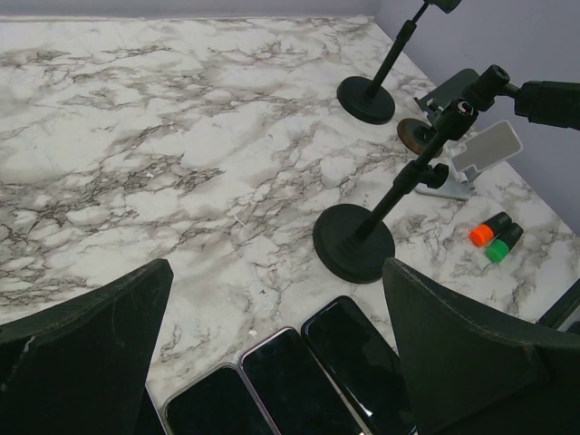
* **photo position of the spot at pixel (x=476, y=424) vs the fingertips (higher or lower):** Lower.
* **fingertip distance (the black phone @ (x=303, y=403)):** 24.3 centimetres.
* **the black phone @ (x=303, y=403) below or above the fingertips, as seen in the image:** Below.
